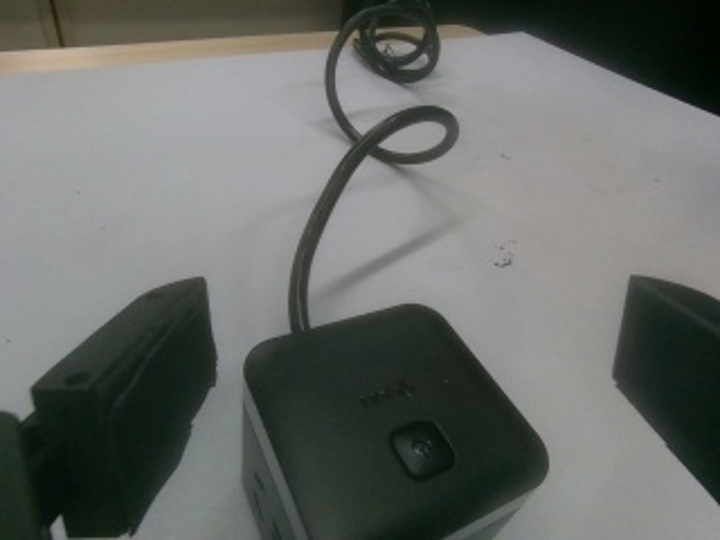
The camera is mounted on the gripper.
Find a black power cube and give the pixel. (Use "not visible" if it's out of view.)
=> (392, 424)
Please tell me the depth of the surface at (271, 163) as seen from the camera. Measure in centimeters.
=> 30.0 centimetres
